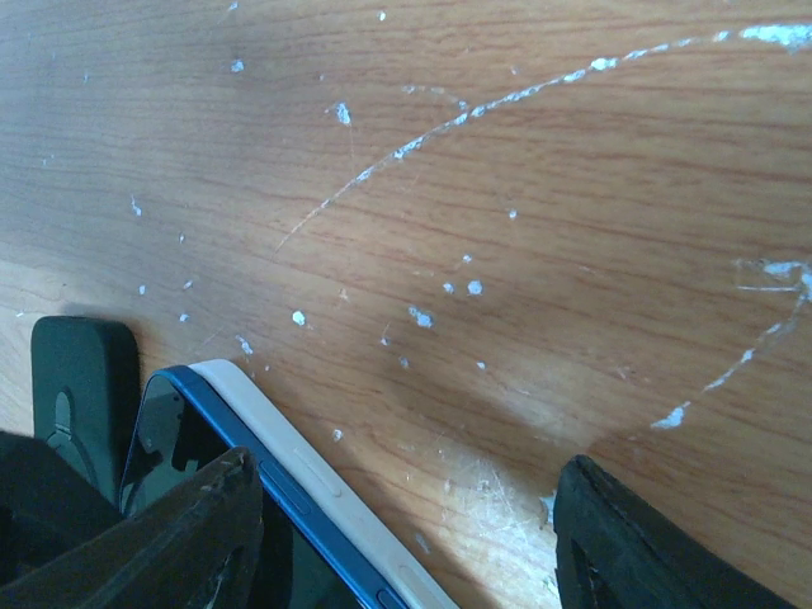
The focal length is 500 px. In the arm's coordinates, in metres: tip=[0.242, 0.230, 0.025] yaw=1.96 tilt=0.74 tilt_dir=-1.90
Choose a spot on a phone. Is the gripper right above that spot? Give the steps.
Phone: at (327, 555)
Going straight down, the gripper lands at: (461, 445)
Error right in the picture ≈ -0.024 m
Error up in the picture ≈ -0.025 m
Picture right, in the arm's axes = (cos(yaw), sin(yaw)) = (cos(1.96), sin(1.96)) = (-0.379, 0.925)
Picture up, in the arm's axes = (-sin(yaw), cos(yaw)) = (-0.925, -0.379)
Move = error right * picture right + error up * picture up = -0.024 * (-0.379, 0.925) + (-0.025) * (-0.925, -0.379) = (0.032, -0.013) m
New position = tip + move = (0.242, 0.230) + (0.032, -0.013) = (0.274, 0.217) m
Distance to move = sqrt(0.032^2 + (-0.013)^2) = 0.035 m
Lined up (within 0.02 m)? 0.035 >= 0.02, so no
